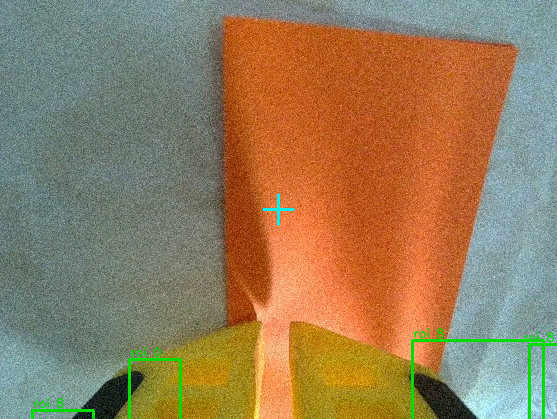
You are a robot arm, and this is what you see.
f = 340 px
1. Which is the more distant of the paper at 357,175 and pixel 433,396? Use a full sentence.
Comparing how far the paper at 357,175 and pixel 433,396 are from the camera, the farther is the paper at 357,175.
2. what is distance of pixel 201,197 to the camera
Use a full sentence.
Pixel 201,197 appears at a camera distance of 2.9 inches.
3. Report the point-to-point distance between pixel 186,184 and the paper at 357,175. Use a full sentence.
Going straight from pixel 186,184 to the paper at 357,175 covers 1.8 inches.
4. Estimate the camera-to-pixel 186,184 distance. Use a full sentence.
Looking through the camera, pixel 186,184 is about 2.8 inches away.
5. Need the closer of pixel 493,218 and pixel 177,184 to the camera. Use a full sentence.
Depth-wise, of pixel 493,218 and pixel 177,184, the nearer is pixel 177,184.
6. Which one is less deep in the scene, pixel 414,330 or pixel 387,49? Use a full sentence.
Of pixel 414,330 and pixel 387,49, the camera is closer to pixel 387,49.
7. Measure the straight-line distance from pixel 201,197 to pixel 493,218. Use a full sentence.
Pixel 201,197 and pixel 493,218 are 4.7 inches apart.
